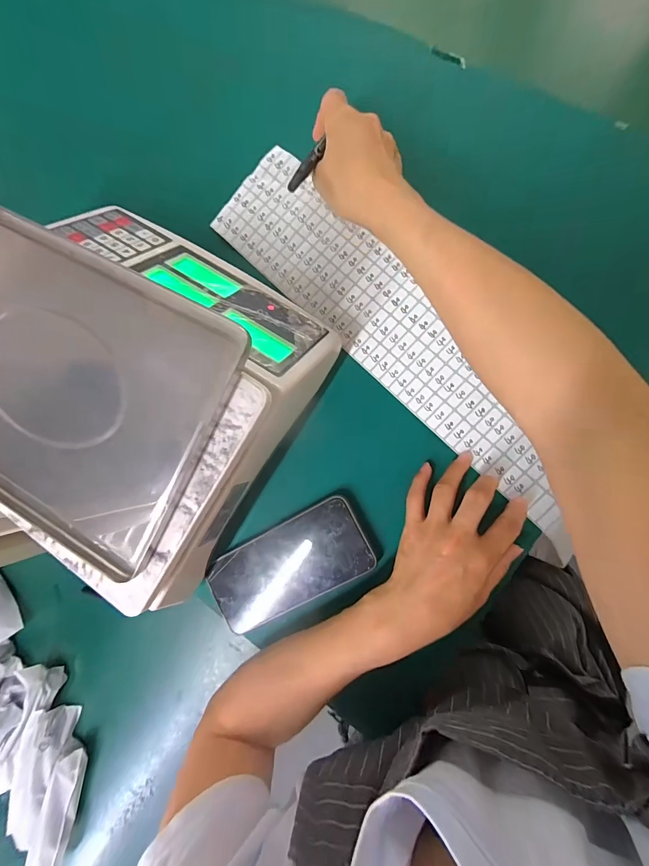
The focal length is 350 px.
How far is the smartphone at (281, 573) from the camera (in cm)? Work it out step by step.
Edges: (217, 605), (362, 528)
Physical size across the view ≈ 15.8 cm
Apparent size = √((362 - 217)² + (605 - 528)²) = 164 px
Depth = focal length × physical size / apparent size = 350 × 15.8 / 164 = 33.7 cm
